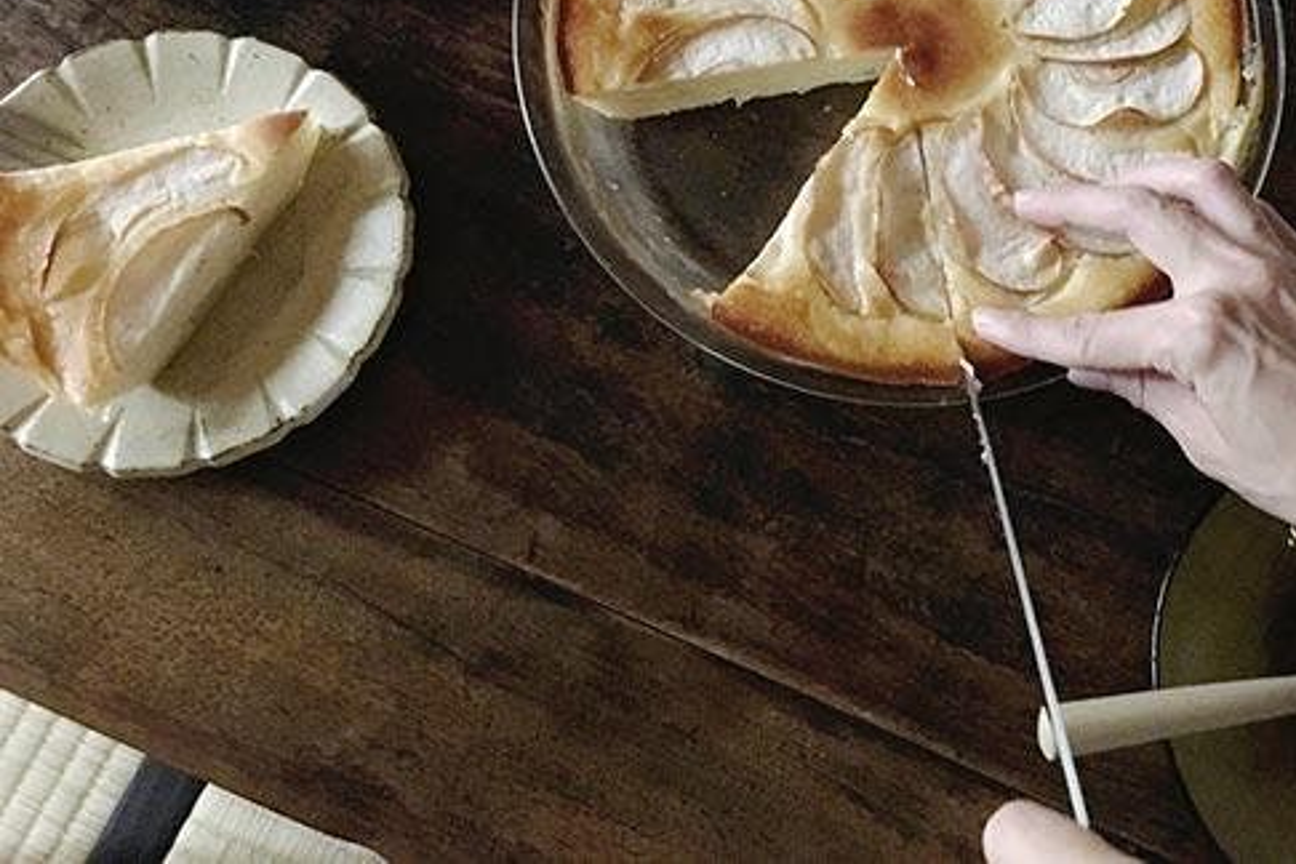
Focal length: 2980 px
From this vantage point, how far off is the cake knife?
About 94.5 centimeters.
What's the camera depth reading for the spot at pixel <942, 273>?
About 98.7 centimeters.
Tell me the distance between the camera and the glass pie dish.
About 101.0 centimeters.
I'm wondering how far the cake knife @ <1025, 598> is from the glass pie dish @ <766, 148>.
About 17.9 centimeters.
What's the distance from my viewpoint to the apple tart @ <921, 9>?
About 102.1 centimeters.
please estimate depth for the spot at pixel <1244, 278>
About 92.2 centimeters.
